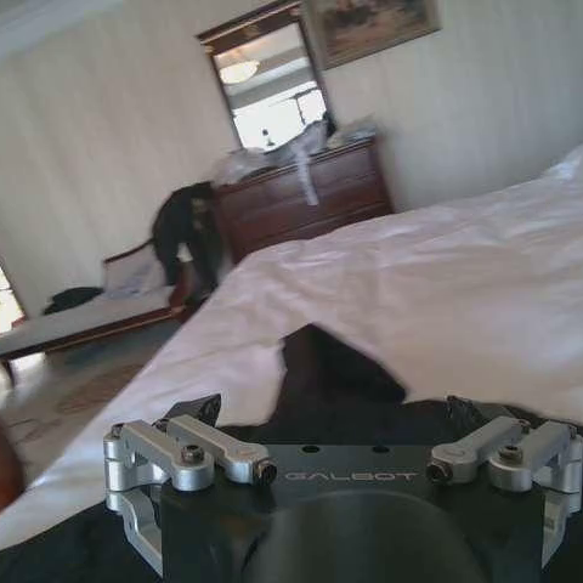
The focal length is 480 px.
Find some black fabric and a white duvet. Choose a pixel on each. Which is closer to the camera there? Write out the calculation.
Black fabric: pixel (75, 296), depth ≈ 382.6 cm
White duvet: pixel (548, 296), depth ≈ 64.9 cm
Compare the depths: 64.9 < 382.6
Closer to the camera: white duvet
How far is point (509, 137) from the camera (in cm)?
327.2
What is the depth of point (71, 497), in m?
0.561
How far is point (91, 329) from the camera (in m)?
3.286
